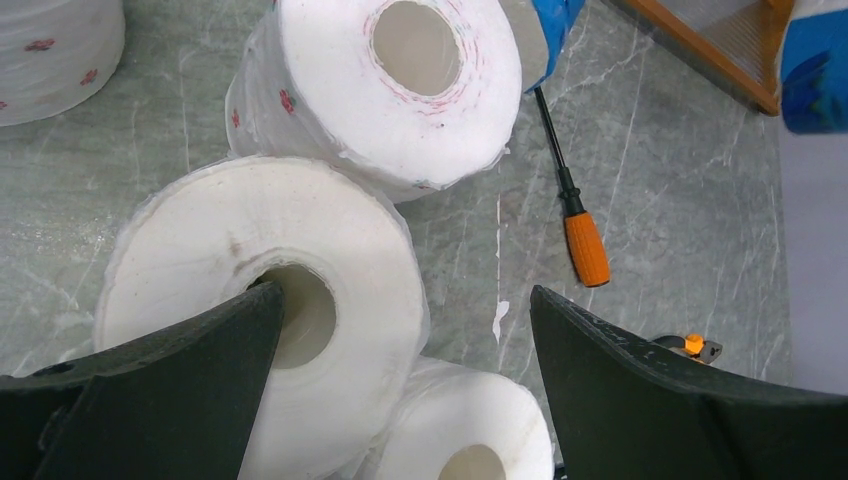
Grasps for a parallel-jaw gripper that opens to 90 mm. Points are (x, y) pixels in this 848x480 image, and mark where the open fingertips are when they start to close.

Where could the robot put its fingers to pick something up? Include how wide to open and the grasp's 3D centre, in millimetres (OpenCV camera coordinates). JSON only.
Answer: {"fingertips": [[547, 208], [581, 185]], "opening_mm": 53, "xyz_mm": [125, -40, 377]}

